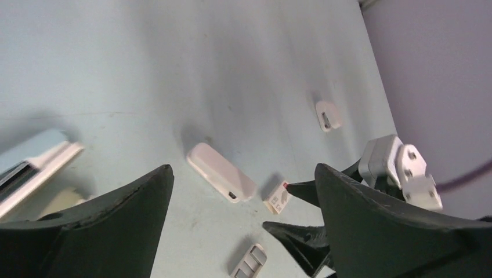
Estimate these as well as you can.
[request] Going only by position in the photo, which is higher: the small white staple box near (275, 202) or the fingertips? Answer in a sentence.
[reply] In the photo, the fingertips appear higher than the small white staple box near (275, 202).
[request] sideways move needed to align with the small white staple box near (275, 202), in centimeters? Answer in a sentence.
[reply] The horizontal offset in the image from the tool tip to the small white staple box near (275, 202) is 4.9 centimeters to the right.
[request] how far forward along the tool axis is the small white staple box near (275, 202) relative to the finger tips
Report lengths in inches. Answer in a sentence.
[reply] The forward offset of the small white staple box near (275, 202) from the gripper's fingertips along the gripper's axis is 3.9 inches.
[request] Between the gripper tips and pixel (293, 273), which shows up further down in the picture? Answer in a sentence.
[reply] In the picture, pixel (293, 273) appears further down.
